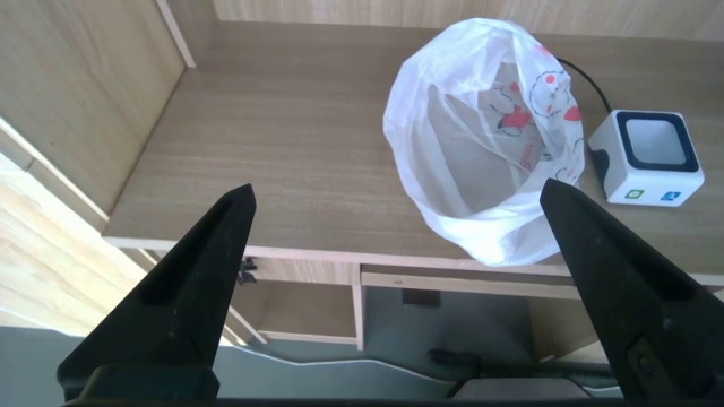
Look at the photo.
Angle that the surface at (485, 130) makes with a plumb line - 89 deg
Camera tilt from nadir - 33 deg
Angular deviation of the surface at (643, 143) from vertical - 83 deg
